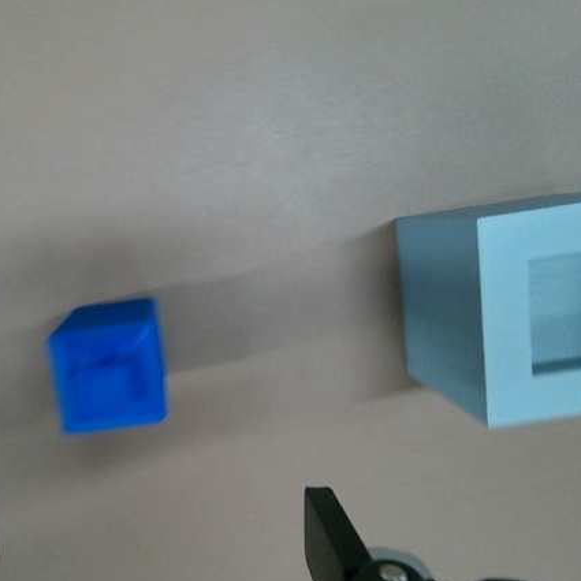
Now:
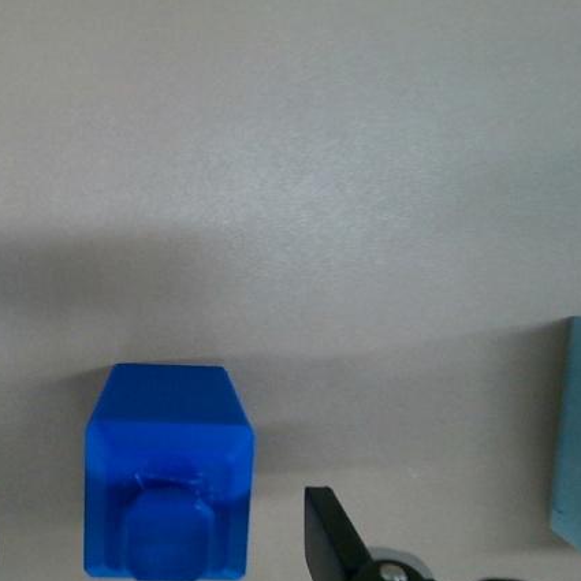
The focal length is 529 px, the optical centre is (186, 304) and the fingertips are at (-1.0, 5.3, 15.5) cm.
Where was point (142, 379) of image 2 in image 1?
[90, 311]
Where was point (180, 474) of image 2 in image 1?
[109, 355]
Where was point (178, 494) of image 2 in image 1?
[107, 365]
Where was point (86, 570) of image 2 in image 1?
[64, 431]
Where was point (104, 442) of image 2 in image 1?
[61, 347]
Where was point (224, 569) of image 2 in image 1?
[149, 411]
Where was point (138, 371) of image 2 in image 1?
[89, 308]
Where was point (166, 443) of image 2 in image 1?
[98, 338]
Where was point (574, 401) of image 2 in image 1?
[409, 278]
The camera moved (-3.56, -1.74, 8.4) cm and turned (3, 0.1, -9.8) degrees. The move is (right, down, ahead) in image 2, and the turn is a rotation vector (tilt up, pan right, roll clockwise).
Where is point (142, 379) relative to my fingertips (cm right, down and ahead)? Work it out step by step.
Same point in image 1: (90, 311)
Lens distortion: small
With the camera's turn undone = (90, 311) rotated by (-3, -0.1, 9.8) degrees = (87, 322)
Parallax in y = 322 - 379 = -57 px
Pixels from centre = 322 - 304 = 18 px
Depth = (focal length * move down - pixels from centre * move ahead) / parallax = (529 * (-1.74) - 18 * 8.4) / (-57) = (-920.46 - 151.2) / (-57) = -1071.66 / (-57) = 18.8 cm
Right of the camera = (x - centre x) * depth / focal length = (142 - 186) * 18.8 / 529 = -1.6 cm
Down from the camera = (y - centre y) * depth / focal length = (379 - 304) * 18.8 / 529 = 2.7 cm
Offset = (right, down, depth) - fingertips = (-1.6, 2.7, 18.8) - (-1.0, 5.3, 15.5) = (-0.6, -2.6, 3.3) cm
Between the fingers? no
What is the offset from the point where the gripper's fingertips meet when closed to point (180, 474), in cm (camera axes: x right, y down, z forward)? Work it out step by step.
Same point in image 1: (109, 355)
Lens distortion: small
With the camera's turn undone = (109, 355) rotated by (-3, -0.1, 9.8) degrees = (98, 369)
Parallax in y = 369 - 474 = -105 px
Pixels from centre = 369 - 304 = 65 px
Depth = (focal length * move down - pixels from centre * move ahead) / parallax = (529 * (-1.74) - 65 * 8.4) / (-105) = (-920.46 - 546) / (-105) = -1466.46 / (-105) = 14.0 cm
Right of the camera = (x - centre x) * depth / focal length = (180 - 186) * 14.0 / 529 = -0.2 cm
Down from the camera = (y - centre y) * depth / focal length = (474 - 304) * 14.0 / 529 = 4.5 cm
Offset = (right, down, depth) - fingertips = (-0.2, 4.5, 14.0) - (-1.0, 5.3, 15.5) = (0.8, -0.8, -1.5) cm
Between the fingers? yes
